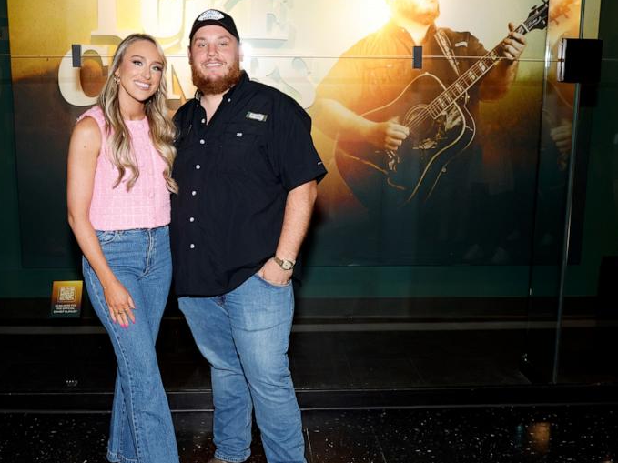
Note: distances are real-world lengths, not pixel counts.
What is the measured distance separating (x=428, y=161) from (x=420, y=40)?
0.67 m

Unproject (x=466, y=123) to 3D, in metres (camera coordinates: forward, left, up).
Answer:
(3.72, -0.86, 0.59)

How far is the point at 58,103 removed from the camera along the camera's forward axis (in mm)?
3207

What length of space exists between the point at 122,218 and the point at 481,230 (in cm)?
236

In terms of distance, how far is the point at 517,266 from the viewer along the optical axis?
12.9 ft

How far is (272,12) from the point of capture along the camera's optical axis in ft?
11.7

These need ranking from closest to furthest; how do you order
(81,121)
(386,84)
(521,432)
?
(81,121), (521,432), (386,84)

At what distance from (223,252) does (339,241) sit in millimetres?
1712

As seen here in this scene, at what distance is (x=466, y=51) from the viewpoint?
3739 millimetres

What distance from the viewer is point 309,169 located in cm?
214

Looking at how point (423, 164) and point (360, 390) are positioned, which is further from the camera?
point (423, 164)

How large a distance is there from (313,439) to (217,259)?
1072 mm

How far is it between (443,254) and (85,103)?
2135 millimetres

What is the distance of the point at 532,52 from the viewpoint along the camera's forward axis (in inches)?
138

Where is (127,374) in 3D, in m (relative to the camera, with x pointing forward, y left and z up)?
(2.15, 0.59, -0.47)

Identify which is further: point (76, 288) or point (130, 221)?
point (76, 288)

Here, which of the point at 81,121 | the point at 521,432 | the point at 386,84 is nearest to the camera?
the point at 81,121

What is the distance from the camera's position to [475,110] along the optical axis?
12.1ft

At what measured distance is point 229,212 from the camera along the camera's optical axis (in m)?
2.19

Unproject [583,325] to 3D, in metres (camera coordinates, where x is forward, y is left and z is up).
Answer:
(3.49, -1.40, -0.48)

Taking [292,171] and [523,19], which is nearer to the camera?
[292,171]

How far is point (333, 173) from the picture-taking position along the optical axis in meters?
3.79

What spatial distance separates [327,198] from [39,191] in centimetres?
155
